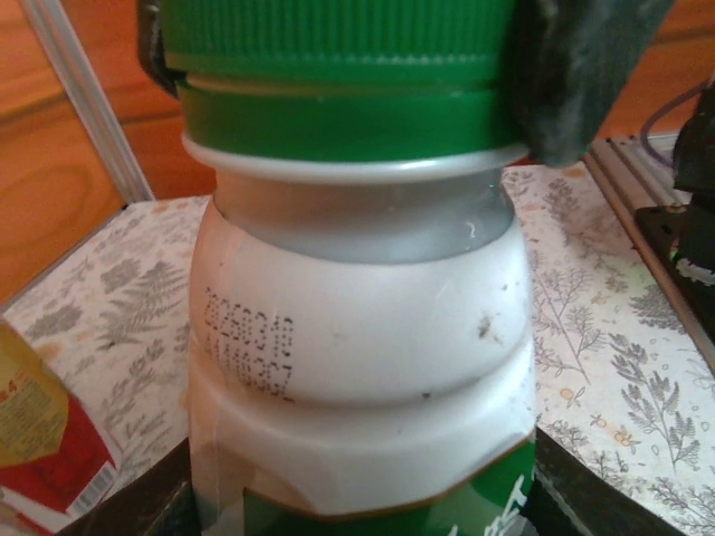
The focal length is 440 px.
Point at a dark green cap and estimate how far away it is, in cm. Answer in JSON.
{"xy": [321, 80], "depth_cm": 4.4}
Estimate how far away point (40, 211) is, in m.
0.627
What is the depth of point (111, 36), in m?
0.635
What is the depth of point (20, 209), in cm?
59.8
